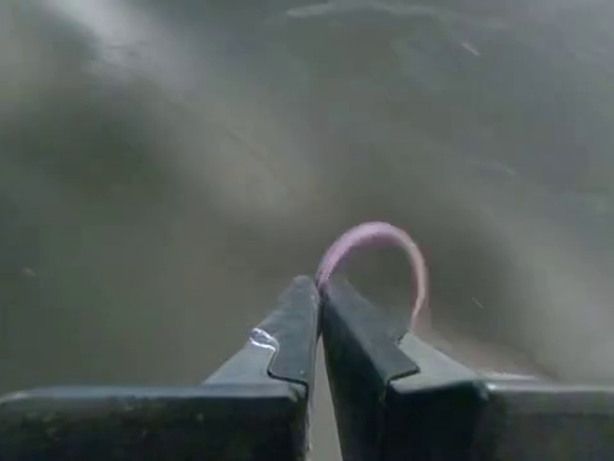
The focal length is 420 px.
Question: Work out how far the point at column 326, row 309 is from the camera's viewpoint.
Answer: ~9.0 centimeters

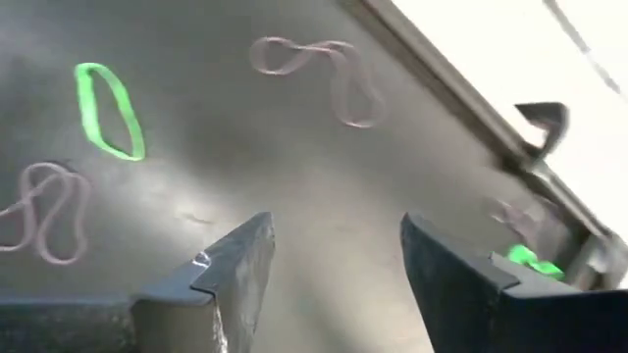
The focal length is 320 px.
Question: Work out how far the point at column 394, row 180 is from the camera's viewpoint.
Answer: ~31.2 centimeters

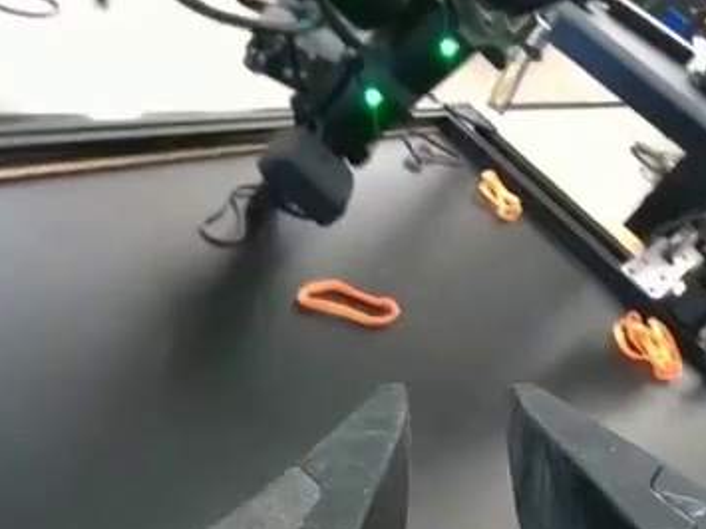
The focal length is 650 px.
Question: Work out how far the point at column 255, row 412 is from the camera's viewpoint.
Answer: ~36.4 centimeters

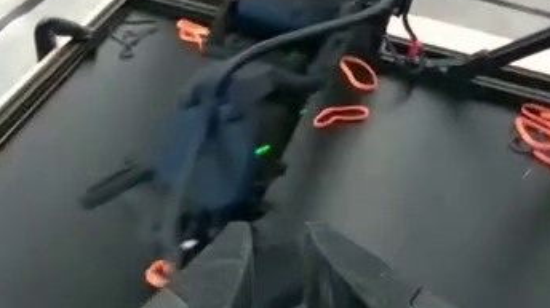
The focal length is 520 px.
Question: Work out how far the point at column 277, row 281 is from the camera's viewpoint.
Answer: ~34.1 centimeters

